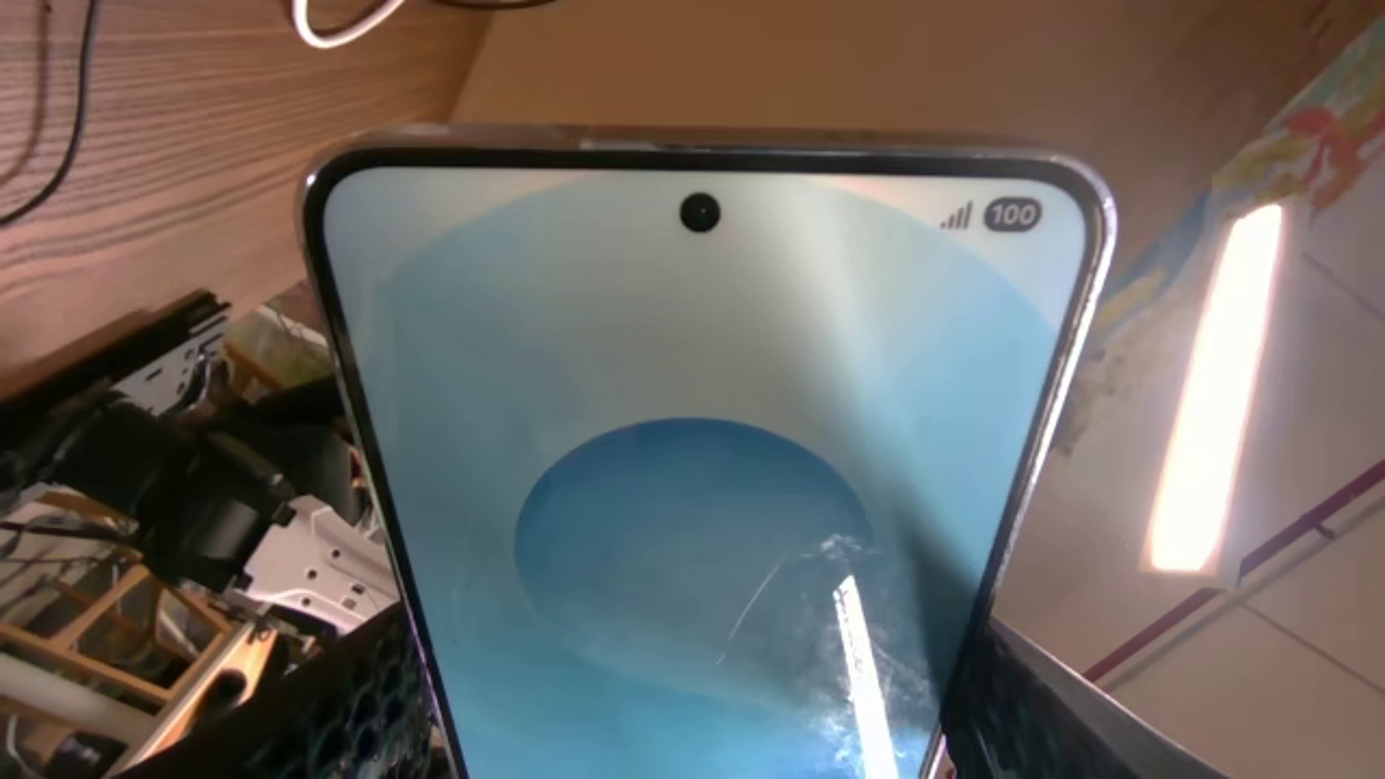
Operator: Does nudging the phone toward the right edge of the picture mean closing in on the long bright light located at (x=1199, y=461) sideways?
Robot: yes
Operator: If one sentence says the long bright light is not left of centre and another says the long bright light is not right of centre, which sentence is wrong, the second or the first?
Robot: the second
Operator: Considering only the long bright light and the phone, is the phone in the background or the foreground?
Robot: the foreground
